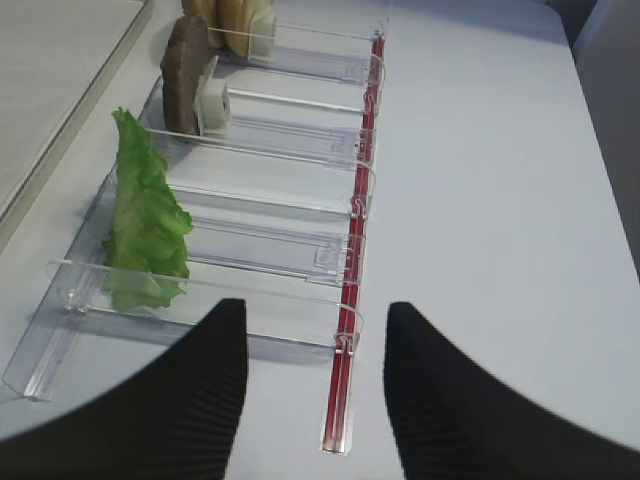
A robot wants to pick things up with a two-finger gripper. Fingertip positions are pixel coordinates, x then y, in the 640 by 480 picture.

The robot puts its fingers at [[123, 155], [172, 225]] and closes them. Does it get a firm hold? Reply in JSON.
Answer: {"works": false, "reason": "too_narrow"}

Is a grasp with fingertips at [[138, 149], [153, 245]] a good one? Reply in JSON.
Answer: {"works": false, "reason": "finger_hits_object"}

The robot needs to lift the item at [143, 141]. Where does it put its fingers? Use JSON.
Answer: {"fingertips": [[108, 206], [185, 176]]}

